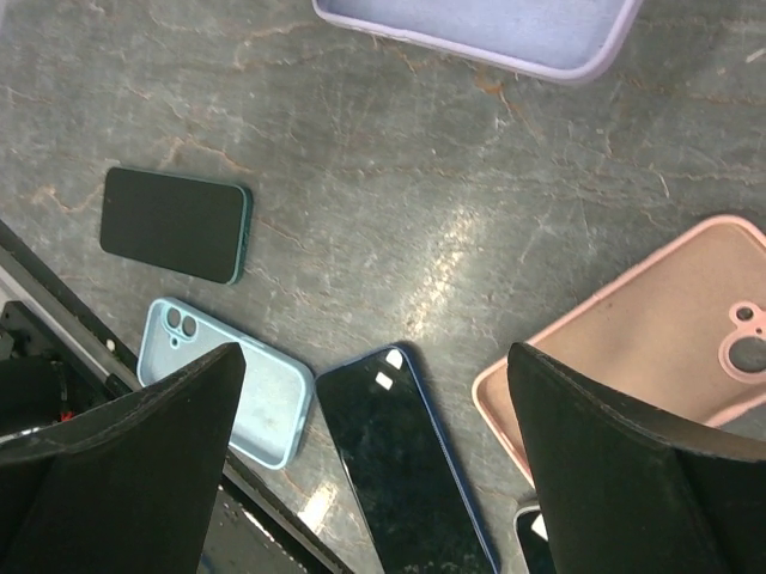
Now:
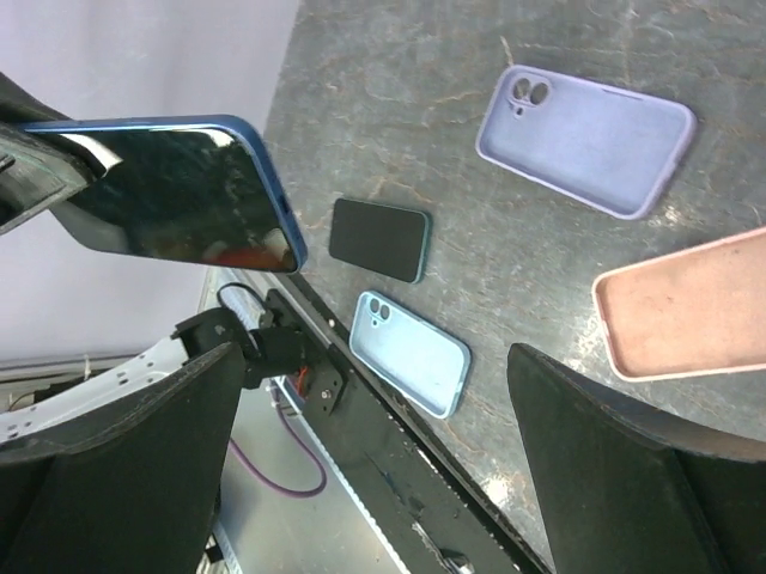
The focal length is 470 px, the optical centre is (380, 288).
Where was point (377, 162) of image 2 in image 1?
[170, 117]
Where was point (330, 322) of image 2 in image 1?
[109, 344]
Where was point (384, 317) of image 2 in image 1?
[189, 333]
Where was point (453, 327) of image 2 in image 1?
[286, 341]
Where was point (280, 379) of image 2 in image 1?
[30, 433]
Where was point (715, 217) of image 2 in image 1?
[617, 187]
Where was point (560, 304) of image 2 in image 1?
[433, 303]
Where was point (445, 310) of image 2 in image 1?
[276, 319]
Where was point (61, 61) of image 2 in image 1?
out of view
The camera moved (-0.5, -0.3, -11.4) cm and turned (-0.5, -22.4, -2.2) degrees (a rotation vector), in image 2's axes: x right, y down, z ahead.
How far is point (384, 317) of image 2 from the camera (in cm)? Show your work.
Same point in image 1: (189, 333)
Lens distortion: small
With the camera's turn undone = (189, 333) rotated by (0.5, 22.4, 2.2) degrees = (381, 322)
Disparity in y = 322 - 317 = 5 px, too small to triangulate
Estimated depth ≈ 49.6 cm
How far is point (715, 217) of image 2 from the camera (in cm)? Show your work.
Same point in image 1: (617, 187)
Lens distortion: small
With the camera's turn undone = (617, 187) rotated by (0.5, 22.4, 2.2) degrees = (931, 162)
Disparity in x = 931 - 715 = 216 px
Pixels from centre = 931 - 380 = 551 px
Depth = (focal length × move right - pixels from centre × move ahead) / disparity = (470 × (-0.5) - 551 × (-11.4)) / 216 = (-235 - (-6281.4)) / 216 = 6046.4 / 216 = 28.0 cm
